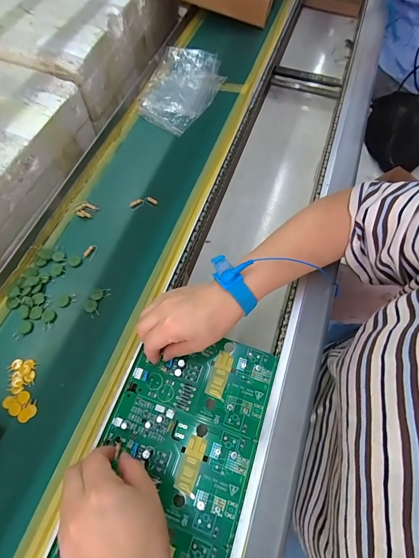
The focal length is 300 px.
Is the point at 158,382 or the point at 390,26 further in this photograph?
the point at 390,26

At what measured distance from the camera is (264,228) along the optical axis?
1.868ft

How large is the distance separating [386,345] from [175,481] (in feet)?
0.82

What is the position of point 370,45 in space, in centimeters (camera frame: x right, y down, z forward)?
(35.8, -51.9, 66.5)

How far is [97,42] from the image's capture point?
1.715 feet

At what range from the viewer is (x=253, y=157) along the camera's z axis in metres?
0.67

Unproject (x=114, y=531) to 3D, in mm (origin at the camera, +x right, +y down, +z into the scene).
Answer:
(-70, 188, 221)

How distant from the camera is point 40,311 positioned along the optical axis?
1.260 feet

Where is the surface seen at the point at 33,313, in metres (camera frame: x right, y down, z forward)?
(-0.225, 0.044, 0.383)

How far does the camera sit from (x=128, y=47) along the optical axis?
0.60 metres

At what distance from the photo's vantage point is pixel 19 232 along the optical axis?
47.5 centimetres

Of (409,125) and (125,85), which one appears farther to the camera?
(409,125)

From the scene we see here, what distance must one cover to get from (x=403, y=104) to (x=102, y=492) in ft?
3.21

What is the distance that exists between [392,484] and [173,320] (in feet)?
0.70

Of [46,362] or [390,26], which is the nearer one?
[46,362]

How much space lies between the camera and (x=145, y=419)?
1.104 feet

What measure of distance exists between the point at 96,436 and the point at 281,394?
8.28 inches

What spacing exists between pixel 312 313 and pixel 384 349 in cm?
13.0

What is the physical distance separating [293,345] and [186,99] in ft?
1.54

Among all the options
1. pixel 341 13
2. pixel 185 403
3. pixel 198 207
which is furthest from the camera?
pixel 341 13

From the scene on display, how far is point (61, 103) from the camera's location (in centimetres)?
47.2

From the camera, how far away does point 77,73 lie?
502 mm

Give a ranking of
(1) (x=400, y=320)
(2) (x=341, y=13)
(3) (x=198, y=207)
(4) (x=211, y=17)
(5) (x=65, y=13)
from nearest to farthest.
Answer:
(1) (x=400, y=320), (3) (x=198, y=207), (5) (x=65, y=13), (4) (x=211, y=17), (2) (x=341, y=13)
